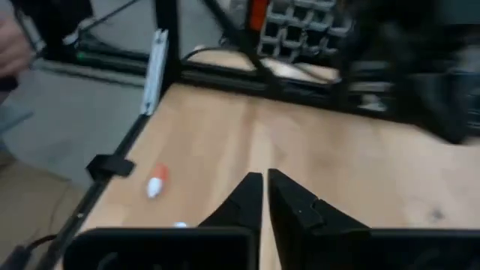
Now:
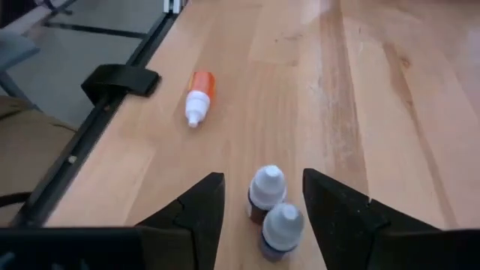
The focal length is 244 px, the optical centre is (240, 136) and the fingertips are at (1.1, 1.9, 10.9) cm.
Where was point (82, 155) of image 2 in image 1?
[85, 213]
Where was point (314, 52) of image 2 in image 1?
[232, 149]
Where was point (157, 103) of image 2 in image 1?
[132, 181]
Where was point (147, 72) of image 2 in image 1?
[127, 162]
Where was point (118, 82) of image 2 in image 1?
[109, 167]
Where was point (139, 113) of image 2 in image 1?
[120, 187]
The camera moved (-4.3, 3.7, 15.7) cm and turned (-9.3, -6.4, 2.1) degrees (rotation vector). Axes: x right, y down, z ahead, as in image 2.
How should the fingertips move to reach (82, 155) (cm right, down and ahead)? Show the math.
Match in image 1: (85, 213)
Lens distortion: small
Corrected for the turn = (85, 213) rotated by (9.3, 6.4, -2.1) degrees = (128, 173)
Parallax in x = 128 - 82 = 46 px
Pixels from centre = 128 - 240 = -112 px
Depth = (focal length * move right - pixels from centre * move ahead) / parallax = (244 * (-4.3) - (-112) * 15.7) / 46 = (-1049.2 - (-1758.4)) / 46 = 709.2 / 46 = 15.4 cm
Right of the camera = (x - centre x) * depth / focal length = (82 - 240) * 15.4 / 244 = -10.0 cm
Down from the camera = (y - centre y) * depth / focal length = (155 - 136) * 15.4 / 244 = 1.2 cm
Offset = (right, down, depth) - fingertips = (-10.0, 1.2, 15.4) - (1.1, 1.9, 10.9) = (-11.1, -0.7, 4.5) cm
Between the fingers? no
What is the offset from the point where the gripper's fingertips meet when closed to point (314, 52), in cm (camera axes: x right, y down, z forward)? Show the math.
Match in image 1: (232, 149)
Lens distortion: small
Corrected for the turn = (232, 149) rotated by (9.3, 6.4, -2.1) degrees = (259, 109)
Parallax in y = 109 - 52 = 57 px
Pixels from centre = 109 - 136 = -27 px
Depth = (focal length * move down - pixels from centre * move ahead) / parallax = (244 * 3.7 - (-27) * 15.7) / 57 = (902.8 - (-423.9)) / 57 = 1326.7 / 57 = 23.3 cm
Right of the camera = (x - centre x) * depth / focal length = (314 - 240) * 23.3 / 244 = 7.1 cm
Down from the camera = (y - centre y) * depth / focal length = (52 - 136) * 23.3 / 244 = -8.0 cm
Offset = (right, down, depth) - fingertips = (7.1, -8.0, 23.3) - (1.1, 1.9, 10.9) = (6.0, -9.9, 12.4) cm
Between the fingers? no
